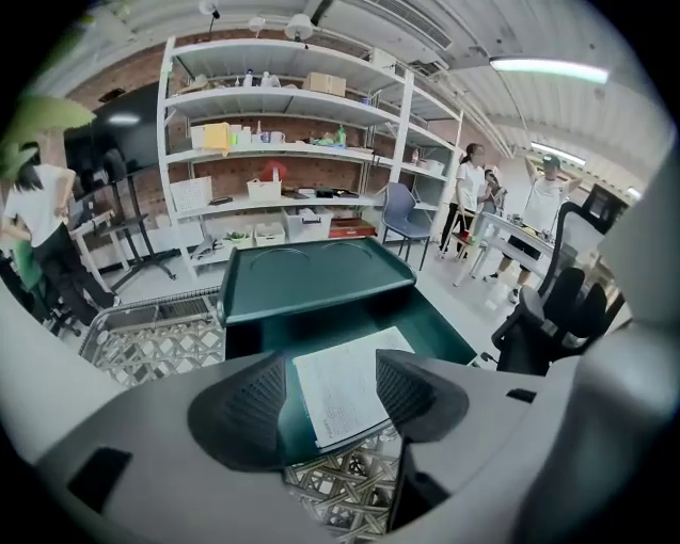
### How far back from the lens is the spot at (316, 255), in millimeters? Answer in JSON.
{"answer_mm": 240}

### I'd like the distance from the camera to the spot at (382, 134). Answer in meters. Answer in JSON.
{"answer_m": 1.669}

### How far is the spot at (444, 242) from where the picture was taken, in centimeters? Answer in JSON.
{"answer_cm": 196.5}

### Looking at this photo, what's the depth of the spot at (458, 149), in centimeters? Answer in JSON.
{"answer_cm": 152.0}

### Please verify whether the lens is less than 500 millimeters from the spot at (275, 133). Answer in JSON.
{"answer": false}

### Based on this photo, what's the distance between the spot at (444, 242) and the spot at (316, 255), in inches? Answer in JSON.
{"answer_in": 90.3}

